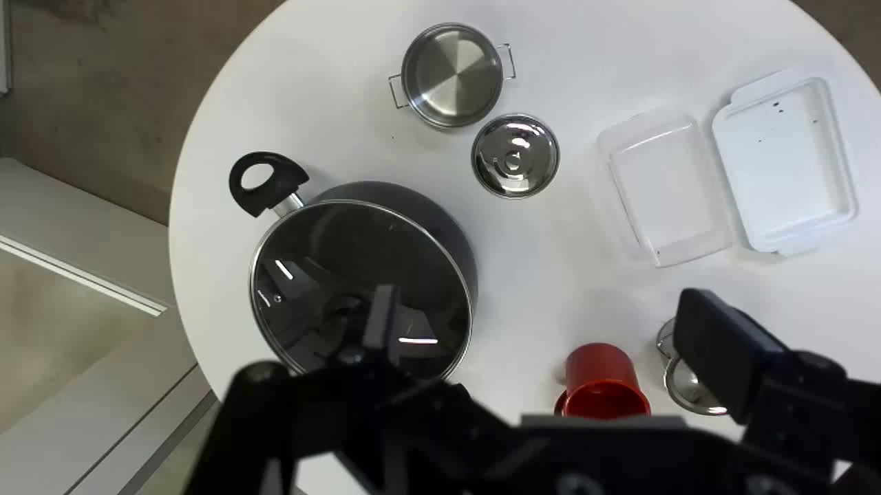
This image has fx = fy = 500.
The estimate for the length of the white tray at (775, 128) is 180 mm.
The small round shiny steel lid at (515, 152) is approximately 94 mm in width.
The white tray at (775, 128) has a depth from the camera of 481 mm.
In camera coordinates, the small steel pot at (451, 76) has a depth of 529 mm.
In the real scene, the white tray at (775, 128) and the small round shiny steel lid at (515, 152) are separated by 247 mm, point to point.
